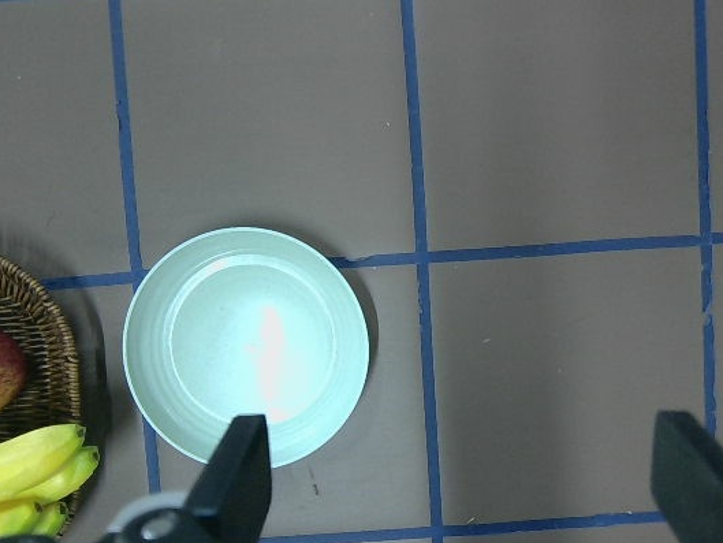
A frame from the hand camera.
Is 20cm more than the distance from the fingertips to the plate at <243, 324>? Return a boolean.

false

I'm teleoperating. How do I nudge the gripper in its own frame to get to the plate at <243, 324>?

left by 16.1cm, then down by 8.1cm, then forward by 35.9cm

